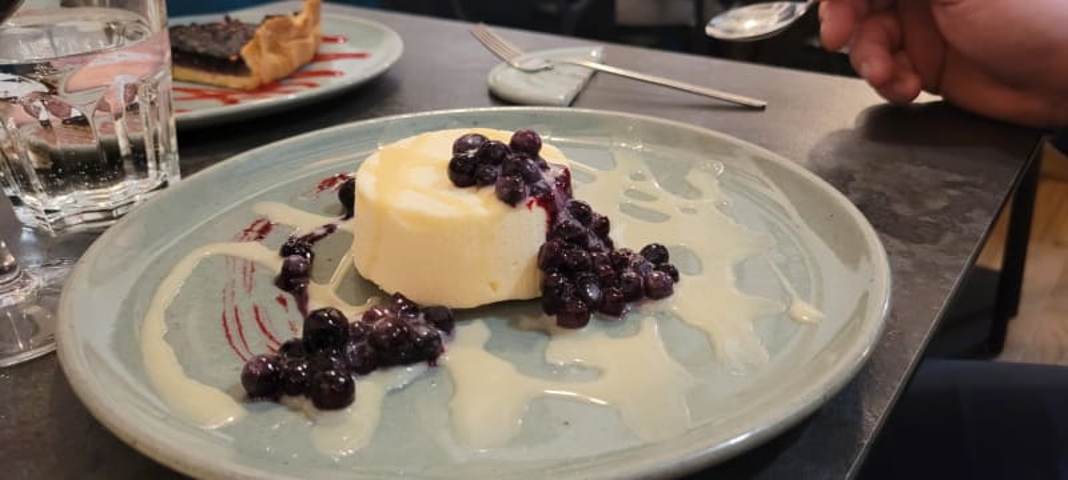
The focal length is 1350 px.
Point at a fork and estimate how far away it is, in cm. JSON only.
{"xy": [546, 63], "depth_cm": 70.9}
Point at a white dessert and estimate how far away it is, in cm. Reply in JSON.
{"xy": [443, 227], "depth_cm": 48.4}
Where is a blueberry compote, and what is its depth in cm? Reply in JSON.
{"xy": [339, 335], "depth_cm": 44.2}
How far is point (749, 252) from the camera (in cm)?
49.8
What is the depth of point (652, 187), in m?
0.549
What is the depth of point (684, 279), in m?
0.487
